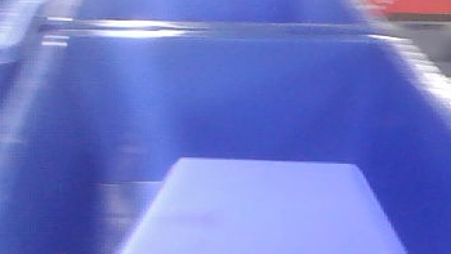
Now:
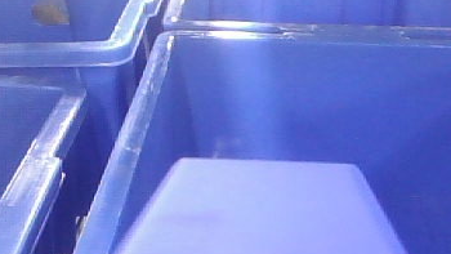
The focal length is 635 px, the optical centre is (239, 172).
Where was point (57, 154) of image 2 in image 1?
out of view
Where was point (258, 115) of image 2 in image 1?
[150, 109]
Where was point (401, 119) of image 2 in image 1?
[284, 109]
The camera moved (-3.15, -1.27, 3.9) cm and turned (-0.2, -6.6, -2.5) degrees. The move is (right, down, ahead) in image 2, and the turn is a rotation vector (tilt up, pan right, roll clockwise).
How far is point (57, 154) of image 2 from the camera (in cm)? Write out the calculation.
In image 1: out of view, so can't triangulate
Estimated depth ≈ 41.6 cm
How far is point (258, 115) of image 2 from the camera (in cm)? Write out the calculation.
In image 1: (150, 109)
Lens distortion: small
With the camera's turn undone = (150, 109) rotated by (0.2, 6.6, 2.5) degrees = (227, 105)
Shift in x = 227 − 258 = -31 px
Pixels from centre = 227 − 239 = -12 px
Depth = (focal length × move right − pixels from centre × move ahead) ÷ shift = (635 × (-3.15) − (-12) × 3.9) ÷ (-31) = (-2000.25 − (-46.8)) ÷ (-31) = -1953.45 ÷ (-31) = 63.0 cm
